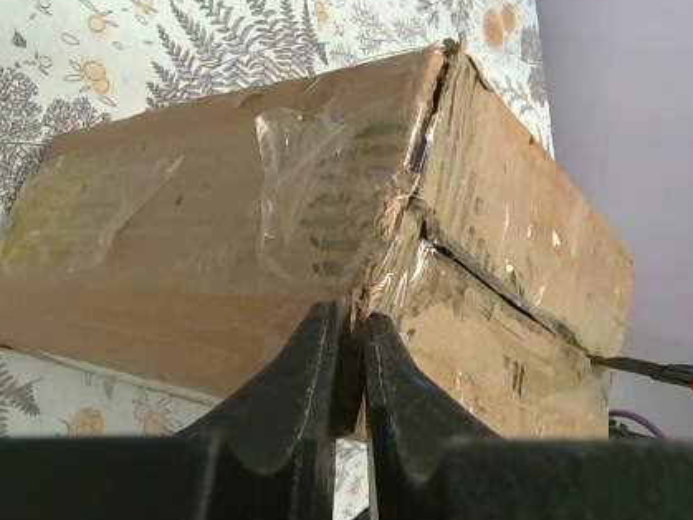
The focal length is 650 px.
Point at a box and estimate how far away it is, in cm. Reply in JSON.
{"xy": [177, 235], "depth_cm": 19.3}
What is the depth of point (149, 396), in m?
0.34
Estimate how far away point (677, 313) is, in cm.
75.3
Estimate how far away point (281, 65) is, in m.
0.42
